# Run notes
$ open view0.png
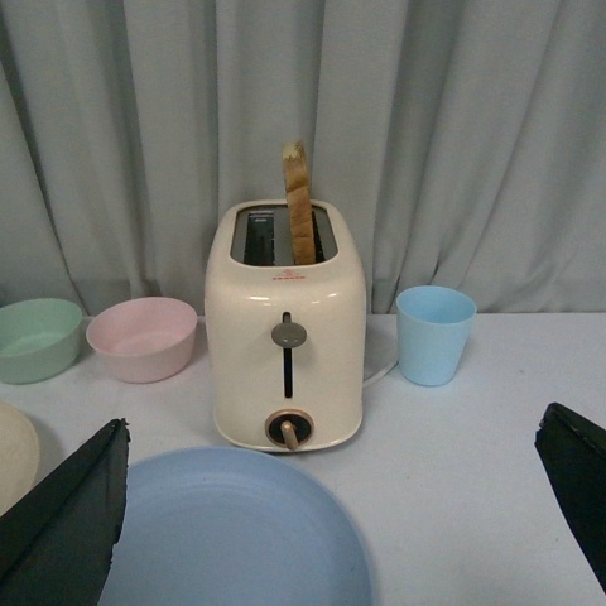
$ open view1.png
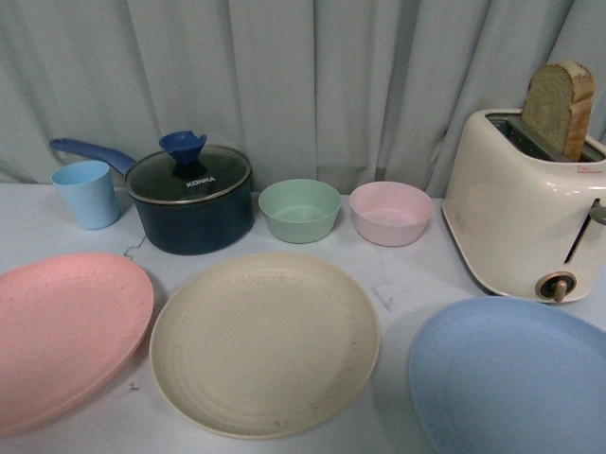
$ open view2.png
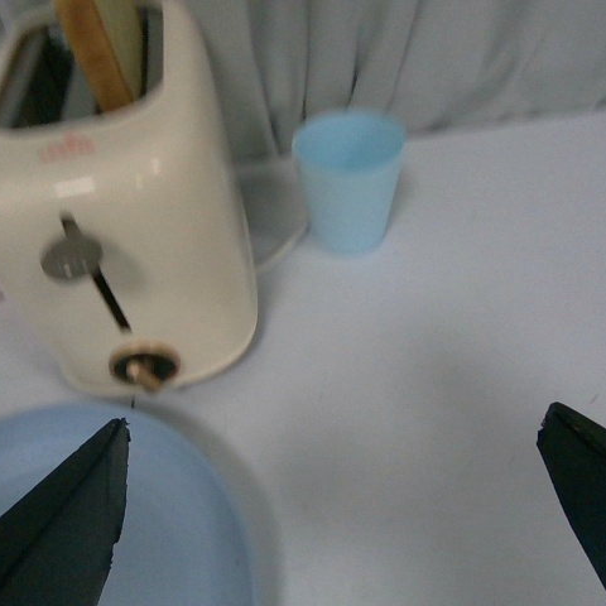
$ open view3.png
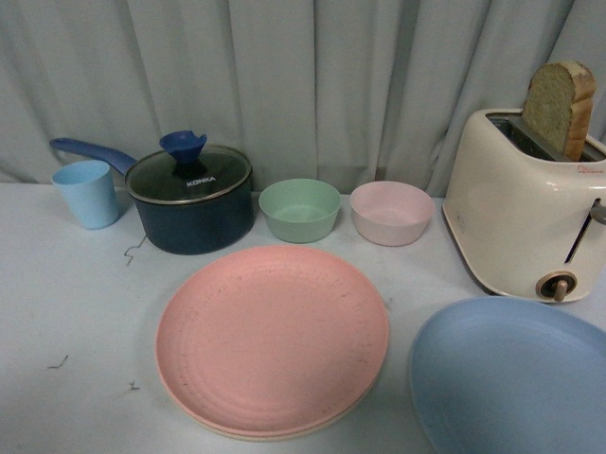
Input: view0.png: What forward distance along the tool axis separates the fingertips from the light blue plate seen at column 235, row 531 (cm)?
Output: 16.2 cm
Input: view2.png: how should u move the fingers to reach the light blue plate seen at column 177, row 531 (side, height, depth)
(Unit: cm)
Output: left: 6.1 cm, then down: 17.6 cm, then forward: 10.2 cm
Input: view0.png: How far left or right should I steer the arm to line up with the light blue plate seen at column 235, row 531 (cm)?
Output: left: 3.6 cm
